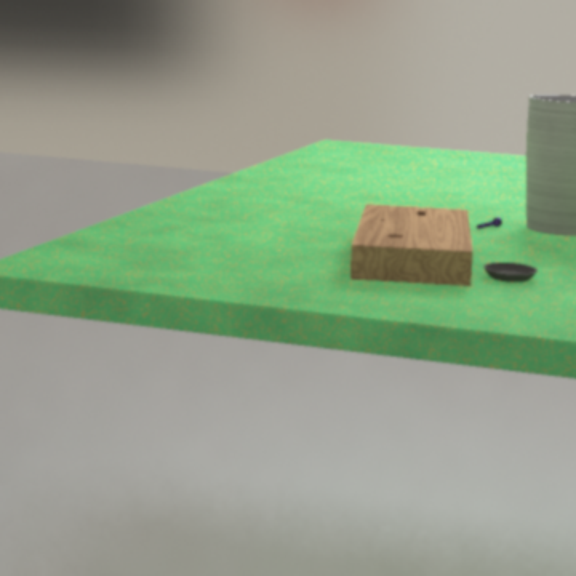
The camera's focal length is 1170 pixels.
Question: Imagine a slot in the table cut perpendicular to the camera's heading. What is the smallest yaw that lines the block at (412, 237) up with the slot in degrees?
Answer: roughly 83 deg

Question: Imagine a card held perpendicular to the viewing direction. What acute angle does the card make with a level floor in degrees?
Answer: roughly 76 deg

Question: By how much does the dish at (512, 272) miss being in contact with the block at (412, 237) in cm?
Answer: roughly 1.2 cm

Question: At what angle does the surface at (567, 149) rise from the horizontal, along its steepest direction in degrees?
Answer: roughly 88 deg

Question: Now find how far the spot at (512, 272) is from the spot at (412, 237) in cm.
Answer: roughly 10.2 cm

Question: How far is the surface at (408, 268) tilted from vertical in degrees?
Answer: roughly 0 deg

